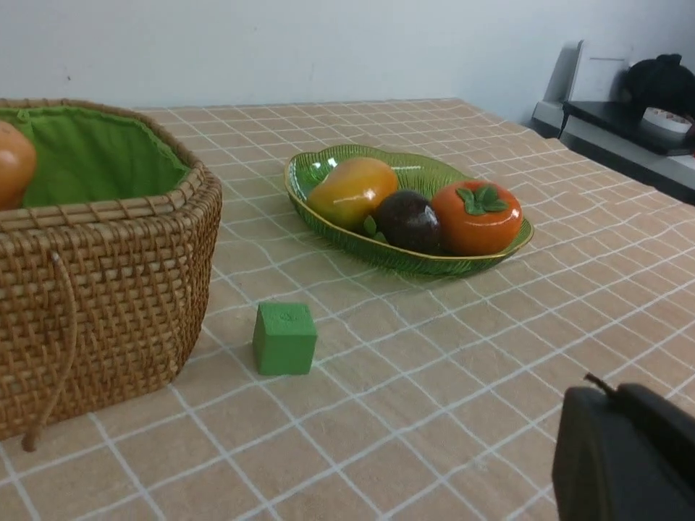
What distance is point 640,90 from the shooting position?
1.449 m

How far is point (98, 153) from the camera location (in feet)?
1.429

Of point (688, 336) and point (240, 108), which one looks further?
point (240, 108)

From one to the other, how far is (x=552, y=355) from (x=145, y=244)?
35.2 centimetres

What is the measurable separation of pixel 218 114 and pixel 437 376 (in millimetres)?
535

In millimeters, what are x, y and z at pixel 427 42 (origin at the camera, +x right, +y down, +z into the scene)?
(134, -366, 1103)

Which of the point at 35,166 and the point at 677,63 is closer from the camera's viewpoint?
the point at 35,166

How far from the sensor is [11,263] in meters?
0.290

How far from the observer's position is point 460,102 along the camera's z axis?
1245mm

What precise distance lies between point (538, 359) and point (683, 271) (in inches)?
13.40

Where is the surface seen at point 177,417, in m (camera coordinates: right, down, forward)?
(-0.098, 0.090, 0.377)

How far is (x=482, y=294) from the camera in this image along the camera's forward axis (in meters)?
0.603

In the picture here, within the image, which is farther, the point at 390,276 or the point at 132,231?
the point at 390,276

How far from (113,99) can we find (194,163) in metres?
0.466

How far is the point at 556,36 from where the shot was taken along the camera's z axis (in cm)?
133.9

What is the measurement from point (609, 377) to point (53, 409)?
0.409 metres

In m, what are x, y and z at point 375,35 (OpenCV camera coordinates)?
(0.043, -0.350, 1.019)

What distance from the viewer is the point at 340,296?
1.775 feet

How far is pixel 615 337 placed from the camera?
0.588 m

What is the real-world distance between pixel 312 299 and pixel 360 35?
1.990 ft

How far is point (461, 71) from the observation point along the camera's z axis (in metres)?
1.208

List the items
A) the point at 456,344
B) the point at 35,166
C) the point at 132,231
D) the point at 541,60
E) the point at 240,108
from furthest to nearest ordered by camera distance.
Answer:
the point at 541,60
the point at 240,108
the point at 456,344
the point at 35,166
the point at 132,231

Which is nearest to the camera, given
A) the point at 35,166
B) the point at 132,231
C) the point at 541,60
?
the point at 132,231
